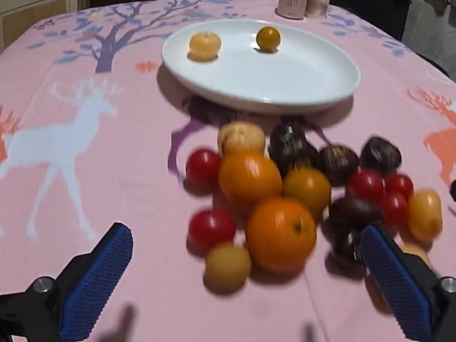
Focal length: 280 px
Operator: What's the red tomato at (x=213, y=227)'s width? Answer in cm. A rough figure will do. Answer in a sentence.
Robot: The red tomato at (x=213, y=227) has a width of 3cm.
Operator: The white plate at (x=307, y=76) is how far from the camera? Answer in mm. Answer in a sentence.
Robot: In this image, the depth of the white plate at (x=307, y=76) is roughly 370mm.
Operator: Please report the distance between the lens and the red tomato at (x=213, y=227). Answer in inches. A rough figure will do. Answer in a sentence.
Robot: In camera coordinates, the red tomato at (x=213, y=227) has a depth of 7in.
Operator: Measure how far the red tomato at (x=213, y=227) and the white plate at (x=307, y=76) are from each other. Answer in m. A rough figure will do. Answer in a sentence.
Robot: The vector from the red tomato at (x=213, y=227) to the white plate at (x=307, y=76) has a length of 0.27m.
